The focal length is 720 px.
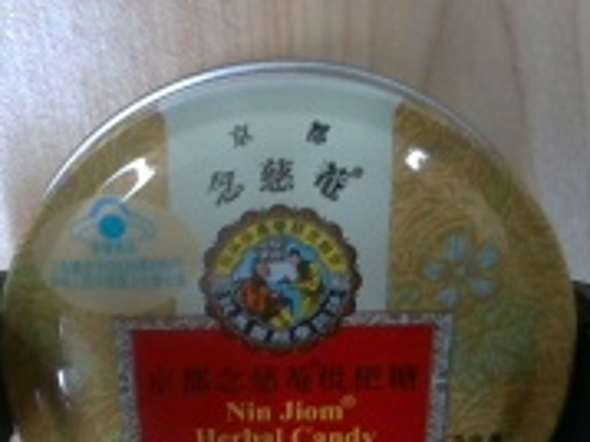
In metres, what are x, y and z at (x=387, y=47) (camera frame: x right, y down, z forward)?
(0.012, -0.023, 0.100)

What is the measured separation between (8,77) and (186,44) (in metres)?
0.025

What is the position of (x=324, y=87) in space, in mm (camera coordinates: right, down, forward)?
(3, -13, 71)

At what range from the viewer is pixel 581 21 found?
0.332ft

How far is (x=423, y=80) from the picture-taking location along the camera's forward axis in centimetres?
10.2

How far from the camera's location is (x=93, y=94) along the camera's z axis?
99mm

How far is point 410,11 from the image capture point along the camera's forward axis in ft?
0.326

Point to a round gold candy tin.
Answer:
(291, 222)

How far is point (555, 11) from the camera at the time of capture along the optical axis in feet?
0.330

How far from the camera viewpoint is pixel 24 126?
0.327 feet

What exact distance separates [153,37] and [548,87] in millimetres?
54

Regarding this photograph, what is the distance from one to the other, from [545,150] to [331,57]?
32 mm

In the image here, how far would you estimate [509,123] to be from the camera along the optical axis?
10.4 cm

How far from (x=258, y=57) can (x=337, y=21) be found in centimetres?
1.1

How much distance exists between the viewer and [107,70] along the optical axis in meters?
0.098
